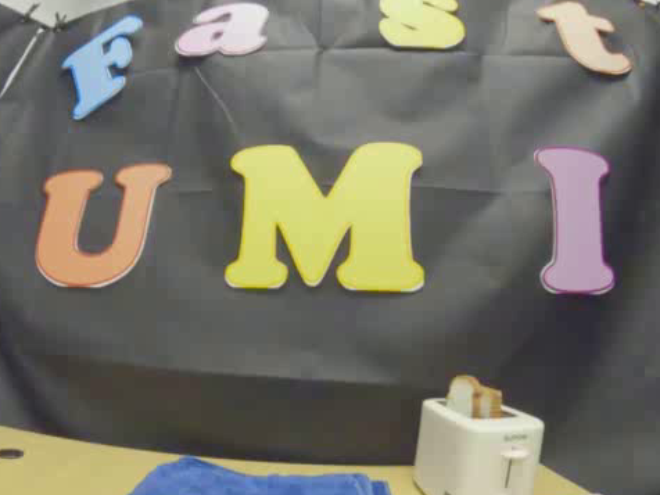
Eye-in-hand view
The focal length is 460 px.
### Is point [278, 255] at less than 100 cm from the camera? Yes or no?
Yes.

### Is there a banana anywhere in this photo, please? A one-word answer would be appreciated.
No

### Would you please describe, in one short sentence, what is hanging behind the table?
A dark, slightly wrinkled sheet decorated with colorful letters hangs behind the table.

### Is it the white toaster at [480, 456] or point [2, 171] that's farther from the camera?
Point [2, 171].

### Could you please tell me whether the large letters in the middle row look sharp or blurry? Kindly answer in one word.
Sharp

